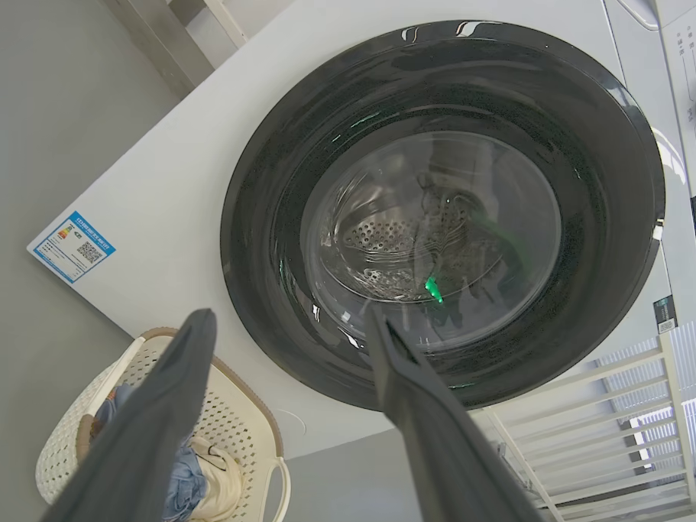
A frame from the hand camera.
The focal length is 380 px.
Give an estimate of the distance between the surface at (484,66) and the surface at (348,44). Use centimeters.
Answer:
12.0 cm.
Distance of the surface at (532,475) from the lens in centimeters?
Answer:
218.5 cm.
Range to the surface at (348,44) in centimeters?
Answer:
33.2 cm.
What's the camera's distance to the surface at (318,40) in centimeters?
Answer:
32.8 cm.
